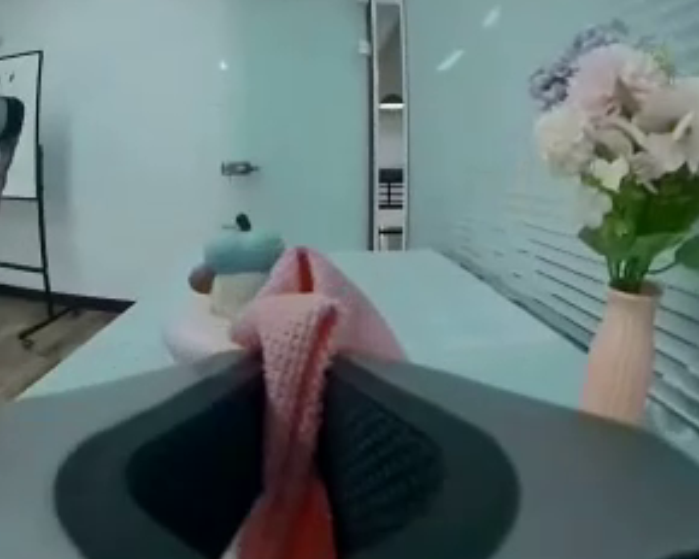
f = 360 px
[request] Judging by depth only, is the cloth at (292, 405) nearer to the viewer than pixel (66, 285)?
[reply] yes
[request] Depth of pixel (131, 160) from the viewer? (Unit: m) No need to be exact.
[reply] 2.0 m
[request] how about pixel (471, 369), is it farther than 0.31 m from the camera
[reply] yes
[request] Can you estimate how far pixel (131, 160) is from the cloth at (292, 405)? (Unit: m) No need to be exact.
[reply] 2.4 m
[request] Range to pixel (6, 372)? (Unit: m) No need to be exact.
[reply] 1.4 m
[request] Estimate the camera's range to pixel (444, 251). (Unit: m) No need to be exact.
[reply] 1.0 m
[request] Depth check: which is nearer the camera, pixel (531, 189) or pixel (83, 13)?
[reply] pixel (531, 189)
